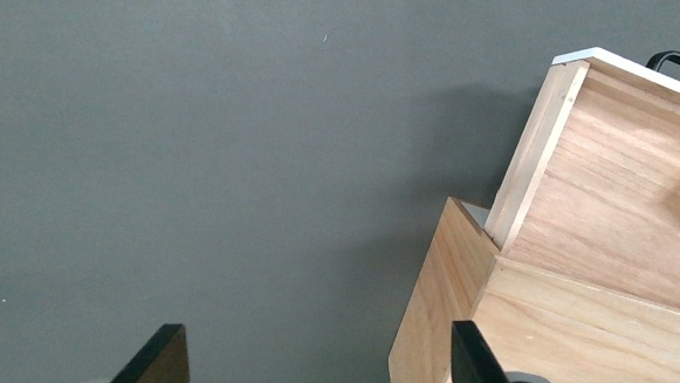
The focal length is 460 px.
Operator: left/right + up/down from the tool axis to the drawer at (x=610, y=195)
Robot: Just 28.6 centimeters to the right and 1.9 centimeters up.
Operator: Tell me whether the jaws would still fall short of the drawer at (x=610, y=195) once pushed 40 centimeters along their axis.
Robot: no
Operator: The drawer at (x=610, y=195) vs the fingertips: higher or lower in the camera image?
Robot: The drawer at (x=610, y=195) is higher in the camera image.
